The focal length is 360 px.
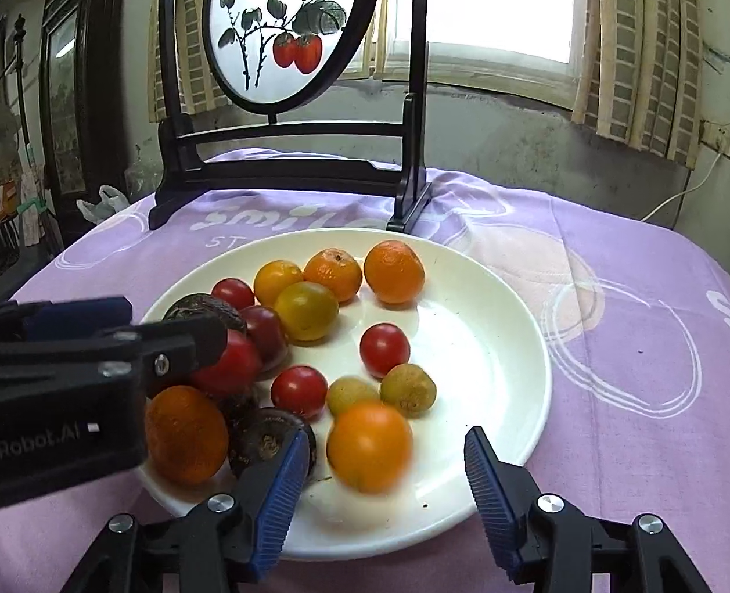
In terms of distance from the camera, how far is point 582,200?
0.842 meters

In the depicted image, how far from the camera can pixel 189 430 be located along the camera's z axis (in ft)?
0.413

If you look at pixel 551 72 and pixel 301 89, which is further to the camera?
pixel 551 72

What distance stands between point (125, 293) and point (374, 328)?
0.840ft

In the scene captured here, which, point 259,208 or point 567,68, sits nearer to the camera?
point 259,208

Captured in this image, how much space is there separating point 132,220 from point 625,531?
58.4 cm

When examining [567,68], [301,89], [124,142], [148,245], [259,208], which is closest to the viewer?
[301,89]

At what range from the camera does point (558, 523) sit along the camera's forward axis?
0.059 m

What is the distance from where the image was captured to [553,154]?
810 mm

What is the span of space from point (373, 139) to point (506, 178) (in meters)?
0.391

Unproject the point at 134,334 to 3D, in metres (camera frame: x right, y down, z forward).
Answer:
(-0.064, 0.008, 0.084)

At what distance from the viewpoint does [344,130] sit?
357 millimetres

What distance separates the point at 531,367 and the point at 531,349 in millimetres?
13

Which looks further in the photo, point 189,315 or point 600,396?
point 600,396

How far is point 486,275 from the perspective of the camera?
245mm

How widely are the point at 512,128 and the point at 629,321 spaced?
2.525 feet

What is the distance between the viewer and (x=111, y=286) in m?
0.301

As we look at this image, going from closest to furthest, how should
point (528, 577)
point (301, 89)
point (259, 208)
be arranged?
1. point (528, 577)
2. point (301, 89)
3. point (259, 208)

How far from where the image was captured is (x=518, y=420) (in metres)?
0.154

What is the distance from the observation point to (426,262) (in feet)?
0.904

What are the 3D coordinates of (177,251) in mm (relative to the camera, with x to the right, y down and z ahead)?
(-199, -53, 343)

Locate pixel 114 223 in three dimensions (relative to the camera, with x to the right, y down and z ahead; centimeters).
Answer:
(-36.8, -12.0, 42.7)

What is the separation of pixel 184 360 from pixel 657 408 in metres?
0.260
